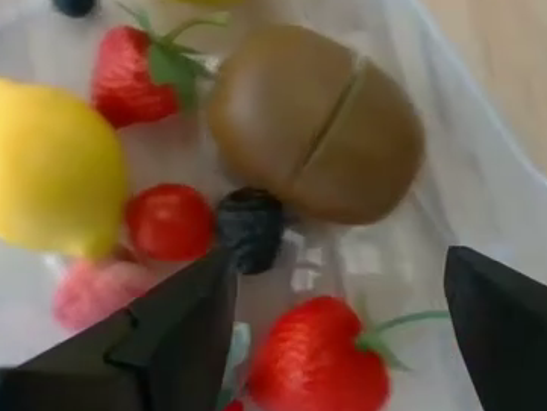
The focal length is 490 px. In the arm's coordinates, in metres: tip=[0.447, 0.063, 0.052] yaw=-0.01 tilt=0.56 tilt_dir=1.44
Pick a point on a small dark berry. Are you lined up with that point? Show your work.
Small dark berry: pixel (253, 229)
Where the gripper would land: (324, 277)
Gap right in the picture ≈ -0.023 m
Gap up in the picture ≈ 0.014 m
Picture right, in the arm's axes = (cos(yaw), sin(yaw)) = (cos(-0.01), sin(-0.01)) = (1.000, -0.010)
Picture up, in the arm's axes = (-sin(yaw), cos(yaw)) = (0.010, 1.000)
Move = gap right × picture right + gap up × picture up = -0.023 × (1.000, -0.010) + 0.014 × (0.010, 1.000) = (-0.023, 0.014) m
New position = tip + move = (0.447, 0.063) + (-0.023, 0.014) = (0.424, 0.077) m
Length of the move = √((-0.023)² + 0.014²) = 0.027 m
Lined up (within 0.02 m)? 0.027 ≥ 0.02, so no
